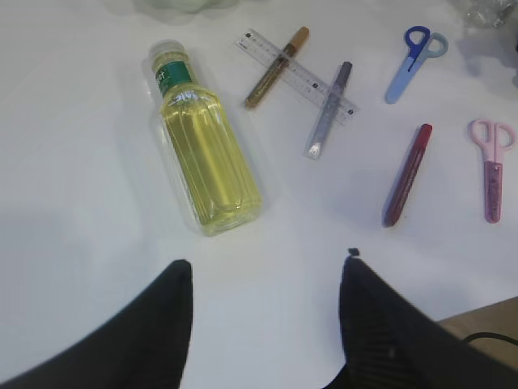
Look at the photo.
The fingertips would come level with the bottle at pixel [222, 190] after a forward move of 224 millimetres.
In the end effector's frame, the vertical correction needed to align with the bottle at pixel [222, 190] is 61 millimetres down.
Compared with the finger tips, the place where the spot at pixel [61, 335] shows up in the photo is lower.
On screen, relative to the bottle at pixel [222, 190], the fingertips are lower.
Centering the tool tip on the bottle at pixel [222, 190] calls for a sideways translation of 37 millimetres left.
